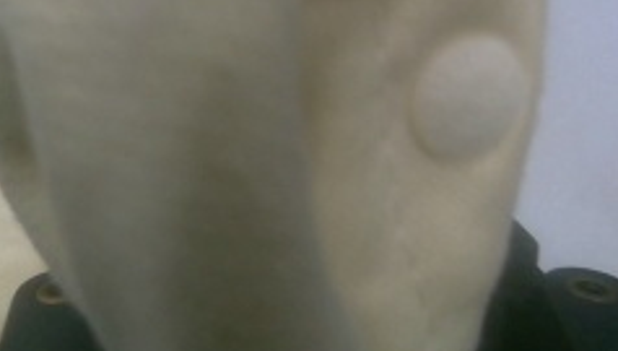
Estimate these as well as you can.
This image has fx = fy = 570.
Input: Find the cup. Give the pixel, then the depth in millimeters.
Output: I can't spot any cup.
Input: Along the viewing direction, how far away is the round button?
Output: roughly 59 millimetres
